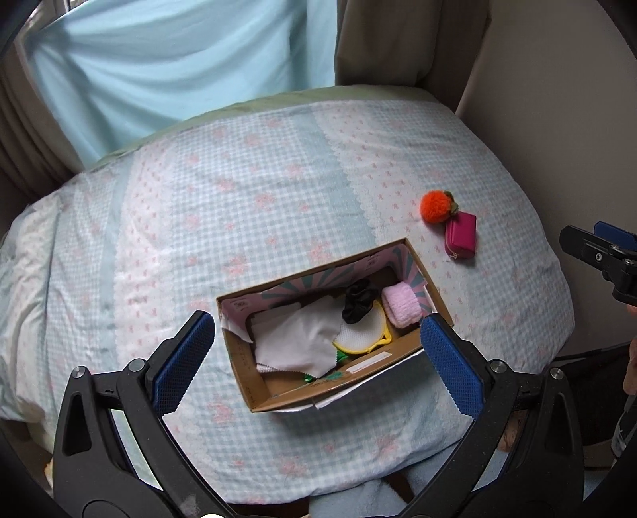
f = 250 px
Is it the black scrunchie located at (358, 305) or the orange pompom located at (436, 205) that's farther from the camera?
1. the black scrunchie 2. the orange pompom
2

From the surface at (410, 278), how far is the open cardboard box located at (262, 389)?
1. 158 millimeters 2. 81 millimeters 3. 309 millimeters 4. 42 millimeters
3

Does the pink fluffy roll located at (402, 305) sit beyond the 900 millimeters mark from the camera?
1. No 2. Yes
1

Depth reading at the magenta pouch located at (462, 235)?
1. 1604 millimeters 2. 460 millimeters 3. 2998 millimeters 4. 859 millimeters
2

